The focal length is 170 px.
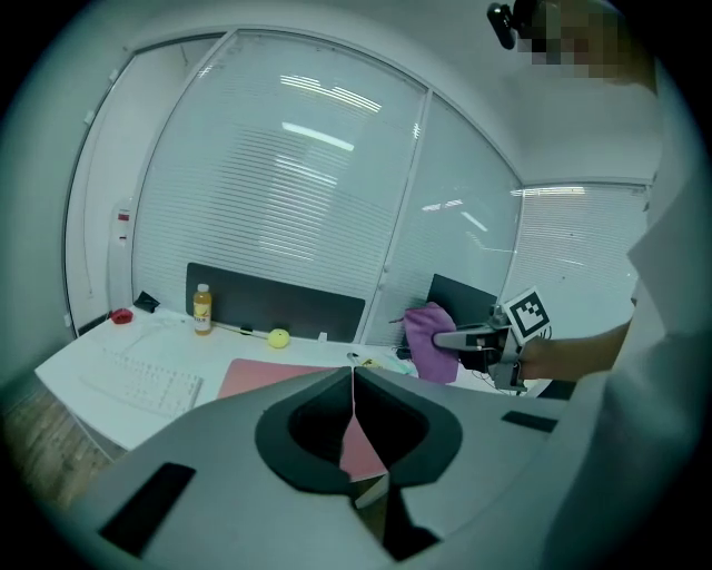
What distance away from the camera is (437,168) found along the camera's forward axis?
76.7cm

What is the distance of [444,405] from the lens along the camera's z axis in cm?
5.6

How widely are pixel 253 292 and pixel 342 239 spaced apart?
0.433 m

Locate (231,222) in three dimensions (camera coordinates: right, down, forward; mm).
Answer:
(-484, -260, 562)

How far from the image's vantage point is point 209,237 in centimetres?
54.5

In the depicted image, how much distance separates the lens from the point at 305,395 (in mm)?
68

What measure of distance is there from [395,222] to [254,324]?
0.800 meters

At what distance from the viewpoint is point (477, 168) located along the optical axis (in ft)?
2.774

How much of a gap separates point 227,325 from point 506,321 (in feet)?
2.918

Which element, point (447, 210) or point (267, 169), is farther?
point (447, 210)

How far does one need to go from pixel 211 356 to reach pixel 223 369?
0.073 m

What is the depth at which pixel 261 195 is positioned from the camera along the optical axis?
576 mm

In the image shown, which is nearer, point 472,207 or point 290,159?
point 290,159

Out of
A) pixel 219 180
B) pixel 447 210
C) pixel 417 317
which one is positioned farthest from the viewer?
pixel 447 210

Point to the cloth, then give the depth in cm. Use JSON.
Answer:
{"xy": [429, 344], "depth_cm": 28.2}

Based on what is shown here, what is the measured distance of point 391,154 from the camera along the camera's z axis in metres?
0.684

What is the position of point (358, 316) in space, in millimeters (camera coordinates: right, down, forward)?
(27, 143, 793)

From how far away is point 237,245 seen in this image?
590 mm
